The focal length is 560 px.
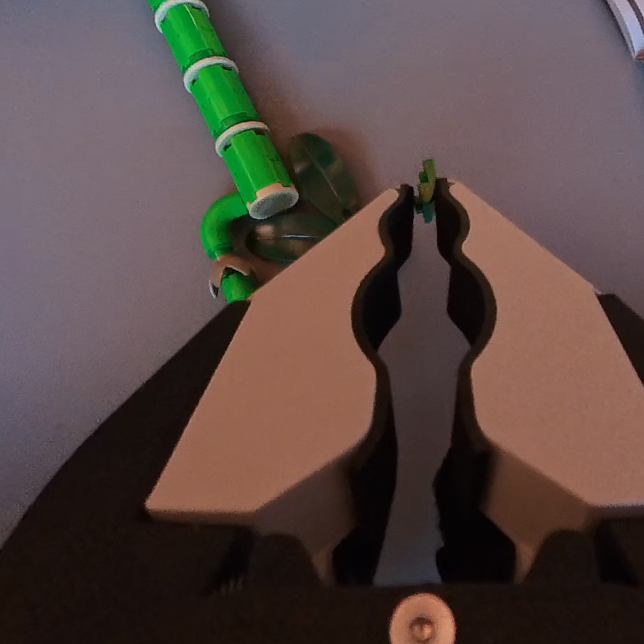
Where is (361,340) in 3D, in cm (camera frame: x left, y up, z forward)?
(-0.7, -0.2, 8.9)

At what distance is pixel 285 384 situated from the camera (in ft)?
0.28

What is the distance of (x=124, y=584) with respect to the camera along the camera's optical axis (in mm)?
67

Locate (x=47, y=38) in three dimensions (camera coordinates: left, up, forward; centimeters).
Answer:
(9.4, 10.2, 20.9)

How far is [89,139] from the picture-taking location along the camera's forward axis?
0.20 meters

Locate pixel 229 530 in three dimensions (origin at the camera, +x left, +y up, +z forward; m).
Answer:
(0.009, -0.022, 0.070)

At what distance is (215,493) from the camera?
7.3 centimetres

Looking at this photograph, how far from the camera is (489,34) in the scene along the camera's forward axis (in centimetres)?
17.9

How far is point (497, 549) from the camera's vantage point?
0.518 ft

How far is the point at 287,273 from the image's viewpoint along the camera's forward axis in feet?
0.34

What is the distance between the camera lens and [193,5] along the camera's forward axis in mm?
185

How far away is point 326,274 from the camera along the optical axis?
4.07 inches
